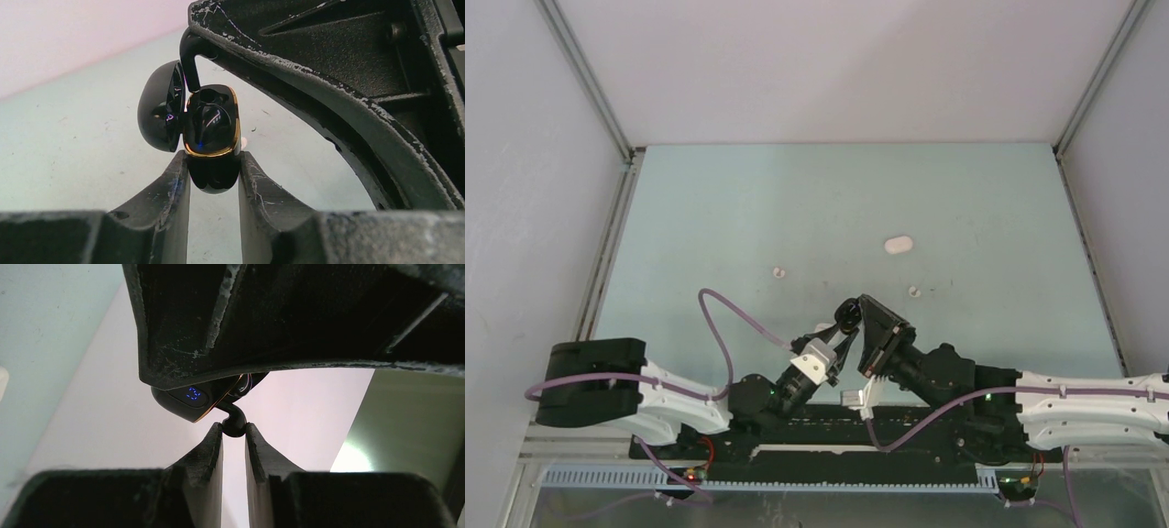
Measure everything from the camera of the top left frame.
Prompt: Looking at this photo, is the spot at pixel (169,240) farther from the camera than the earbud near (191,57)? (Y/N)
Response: N

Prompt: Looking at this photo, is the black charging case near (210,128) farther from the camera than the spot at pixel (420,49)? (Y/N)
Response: Y

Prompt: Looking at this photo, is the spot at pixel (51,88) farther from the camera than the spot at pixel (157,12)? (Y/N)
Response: N

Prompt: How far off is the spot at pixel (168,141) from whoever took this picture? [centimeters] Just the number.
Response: 11.1

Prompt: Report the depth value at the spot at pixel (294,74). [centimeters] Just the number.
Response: 10.2

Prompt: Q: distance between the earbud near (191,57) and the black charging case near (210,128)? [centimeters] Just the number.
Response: 3.8

